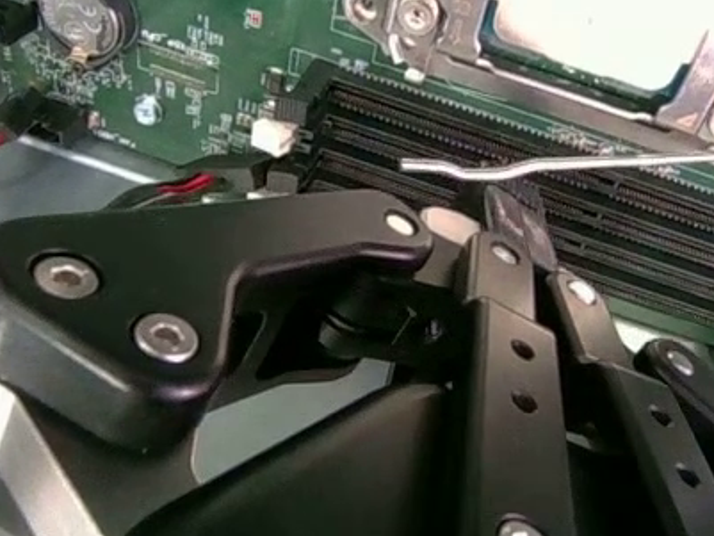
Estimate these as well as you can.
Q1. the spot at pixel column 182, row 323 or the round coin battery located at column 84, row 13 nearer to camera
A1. The spot at pixel column 182, row 323

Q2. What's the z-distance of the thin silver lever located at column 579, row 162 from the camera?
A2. ~15.5 cm

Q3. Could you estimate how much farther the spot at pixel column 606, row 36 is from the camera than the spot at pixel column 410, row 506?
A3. ~6.2 cm

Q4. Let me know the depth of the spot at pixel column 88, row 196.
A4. ~19.5 cm

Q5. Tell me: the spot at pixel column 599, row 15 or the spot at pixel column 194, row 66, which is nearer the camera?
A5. The spot at pixel column 599, row 15

